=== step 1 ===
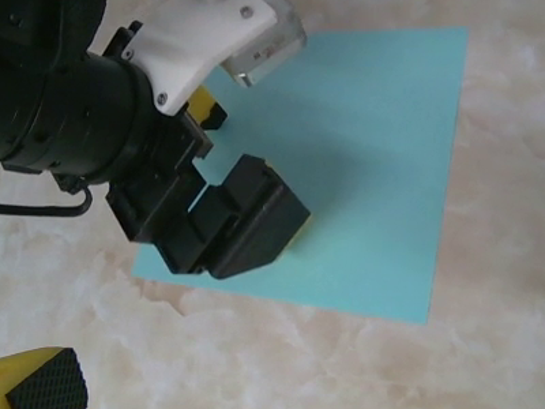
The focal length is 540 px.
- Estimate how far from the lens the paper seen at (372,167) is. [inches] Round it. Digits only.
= 12
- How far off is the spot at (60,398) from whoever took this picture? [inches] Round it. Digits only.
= 4
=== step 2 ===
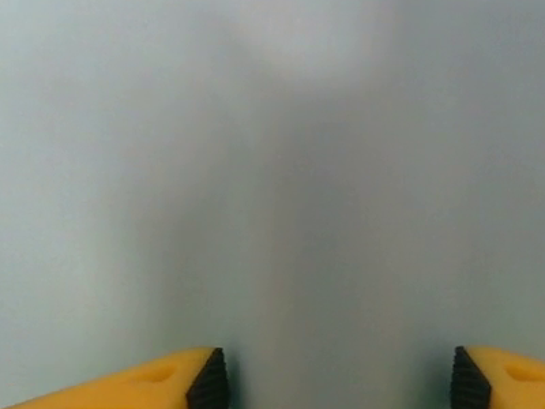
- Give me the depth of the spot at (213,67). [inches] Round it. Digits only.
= 4
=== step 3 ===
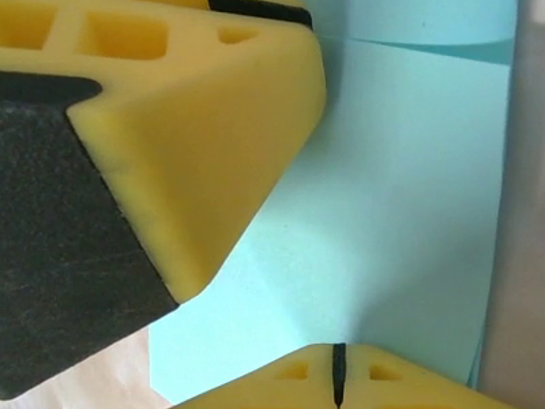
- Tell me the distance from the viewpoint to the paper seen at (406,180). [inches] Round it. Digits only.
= 3
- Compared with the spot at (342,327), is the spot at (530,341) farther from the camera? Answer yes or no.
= no
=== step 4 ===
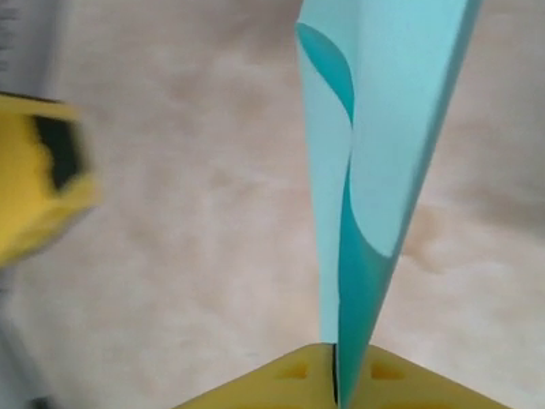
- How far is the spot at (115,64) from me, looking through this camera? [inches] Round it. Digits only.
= 20
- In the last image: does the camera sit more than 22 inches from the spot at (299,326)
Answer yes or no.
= no
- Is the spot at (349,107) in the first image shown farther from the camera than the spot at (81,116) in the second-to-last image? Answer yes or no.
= yes
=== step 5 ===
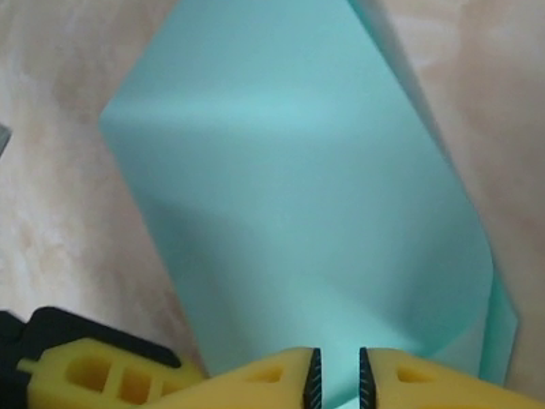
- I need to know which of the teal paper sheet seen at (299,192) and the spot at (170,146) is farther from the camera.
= spot at (170,146)
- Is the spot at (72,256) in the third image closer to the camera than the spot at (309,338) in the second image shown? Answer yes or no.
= yes
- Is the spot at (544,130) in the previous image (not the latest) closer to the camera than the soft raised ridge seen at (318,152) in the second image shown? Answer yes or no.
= no
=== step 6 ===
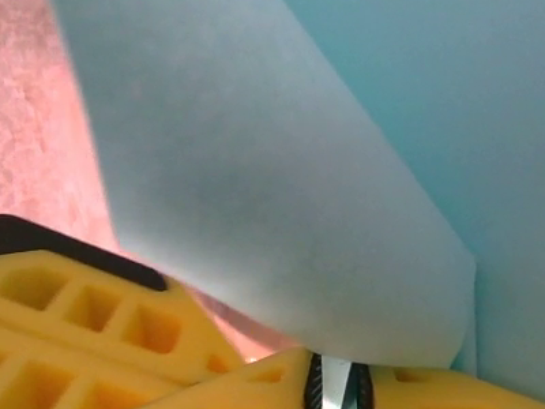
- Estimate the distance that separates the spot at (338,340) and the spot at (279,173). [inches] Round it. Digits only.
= 1
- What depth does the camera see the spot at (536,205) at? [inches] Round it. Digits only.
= 3
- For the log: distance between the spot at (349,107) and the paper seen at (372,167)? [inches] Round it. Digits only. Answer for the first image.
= 2
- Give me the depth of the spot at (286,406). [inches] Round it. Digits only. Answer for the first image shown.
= 11
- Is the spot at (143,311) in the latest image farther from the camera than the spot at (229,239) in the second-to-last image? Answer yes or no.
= no
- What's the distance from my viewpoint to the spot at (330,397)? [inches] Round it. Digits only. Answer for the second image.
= 4
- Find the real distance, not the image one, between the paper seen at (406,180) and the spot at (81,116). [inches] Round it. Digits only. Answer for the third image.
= 2
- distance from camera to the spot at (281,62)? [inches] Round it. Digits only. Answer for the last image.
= 2
